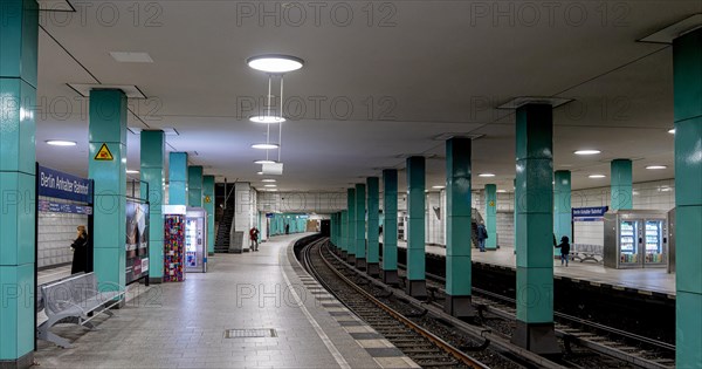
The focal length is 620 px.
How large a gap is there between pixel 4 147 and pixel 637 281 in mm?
17337

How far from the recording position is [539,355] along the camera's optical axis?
1192 centimetres

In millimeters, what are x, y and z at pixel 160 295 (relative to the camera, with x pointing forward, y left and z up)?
(14141, 4345, -2540)

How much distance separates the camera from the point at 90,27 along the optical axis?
744 centimetres

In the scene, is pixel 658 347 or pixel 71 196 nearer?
pixel 71 196

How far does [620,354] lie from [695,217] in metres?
6.20

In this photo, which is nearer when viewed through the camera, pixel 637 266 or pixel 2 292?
pixel 2 292

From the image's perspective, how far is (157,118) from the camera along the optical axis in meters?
14.2

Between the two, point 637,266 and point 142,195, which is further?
point 637,266

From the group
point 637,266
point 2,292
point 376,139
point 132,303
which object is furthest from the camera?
point 637,266

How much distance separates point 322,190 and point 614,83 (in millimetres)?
35432

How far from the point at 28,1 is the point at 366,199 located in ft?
91.1

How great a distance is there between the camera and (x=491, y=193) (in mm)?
38688

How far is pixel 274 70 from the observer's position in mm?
9172

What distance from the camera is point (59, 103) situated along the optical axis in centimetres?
1242

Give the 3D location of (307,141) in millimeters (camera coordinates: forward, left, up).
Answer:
(17812, 1263, 1246)

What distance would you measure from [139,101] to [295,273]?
12155 millimetres

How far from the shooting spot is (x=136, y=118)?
14281 mm

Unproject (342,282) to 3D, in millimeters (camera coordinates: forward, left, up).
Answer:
(29688, 421, -4715)

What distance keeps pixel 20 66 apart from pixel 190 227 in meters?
15.2

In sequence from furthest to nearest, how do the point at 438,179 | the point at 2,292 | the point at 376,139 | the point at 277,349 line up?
the point at 438,179 > the point at 376,139 > the point at 277,349 > the point at 2,292

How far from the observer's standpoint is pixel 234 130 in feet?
52.1

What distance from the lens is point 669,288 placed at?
16.2 m
